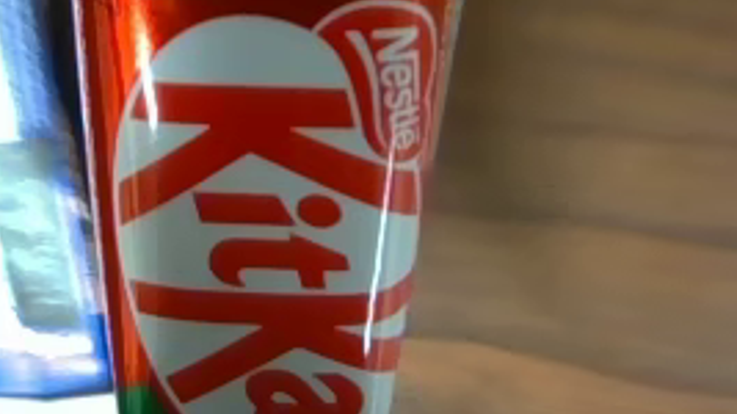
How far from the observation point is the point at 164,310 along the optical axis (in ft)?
0.245

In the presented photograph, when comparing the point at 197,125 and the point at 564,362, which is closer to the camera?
the point at 197,125

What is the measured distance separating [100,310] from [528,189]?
7.3 centimetres

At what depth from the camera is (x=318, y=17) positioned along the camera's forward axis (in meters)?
0.067

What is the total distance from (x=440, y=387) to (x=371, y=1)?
117 mm

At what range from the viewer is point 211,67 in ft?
0.223

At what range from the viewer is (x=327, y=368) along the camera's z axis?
0.078 meters

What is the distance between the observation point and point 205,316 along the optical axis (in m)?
0.075

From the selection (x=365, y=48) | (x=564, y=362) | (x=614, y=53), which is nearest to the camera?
(x=365, y=48)

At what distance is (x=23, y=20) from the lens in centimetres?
11.7

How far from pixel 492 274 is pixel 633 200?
2.6 centimetres

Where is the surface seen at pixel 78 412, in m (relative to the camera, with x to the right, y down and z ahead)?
(-0.058, 0.041, 0.172)

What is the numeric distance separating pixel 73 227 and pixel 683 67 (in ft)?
0.321

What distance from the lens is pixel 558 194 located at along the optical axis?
156mm

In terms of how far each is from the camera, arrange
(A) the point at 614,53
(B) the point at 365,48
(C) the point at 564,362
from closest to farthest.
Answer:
(B) the point at 365,48
(A) the point at 614,53
(C) the point at 564,362

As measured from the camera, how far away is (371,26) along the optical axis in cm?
6.8

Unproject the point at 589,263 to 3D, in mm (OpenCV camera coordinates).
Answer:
(38, 10, 163)

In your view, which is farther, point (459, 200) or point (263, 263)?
point (459, 200)

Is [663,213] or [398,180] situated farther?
[663,213]

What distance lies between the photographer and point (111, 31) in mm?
68

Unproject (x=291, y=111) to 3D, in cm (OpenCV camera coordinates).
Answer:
(-0.6, -0.7, 7.0)

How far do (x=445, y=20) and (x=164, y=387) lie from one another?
39 mm

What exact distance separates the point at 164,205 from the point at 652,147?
0.338ft
